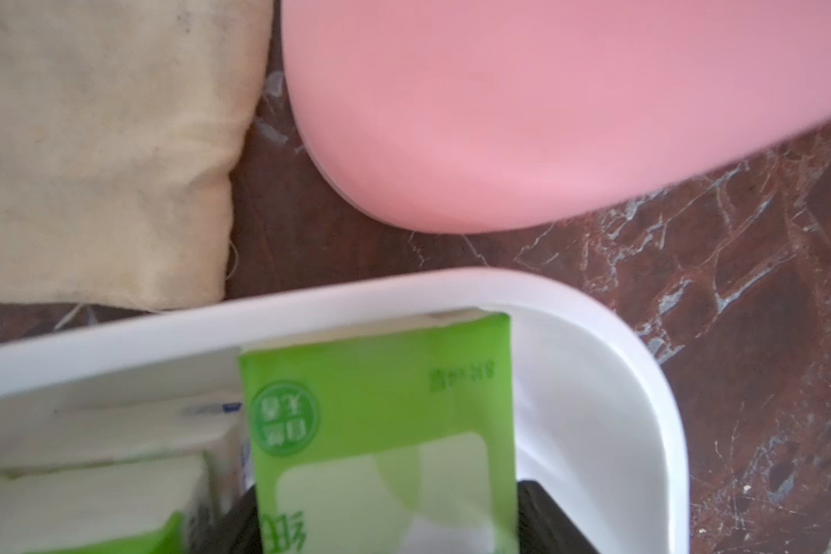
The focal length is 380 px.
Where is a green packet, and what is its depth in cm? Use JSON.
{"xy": [378, 418], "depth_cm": 6.7}
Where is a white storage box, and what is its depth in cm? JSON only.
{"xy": [595, 458], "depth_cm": 9.4}
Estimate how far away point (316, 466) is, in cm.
6.5
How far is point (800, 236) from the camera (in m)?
0.172
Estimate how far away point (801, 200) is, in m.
0.169
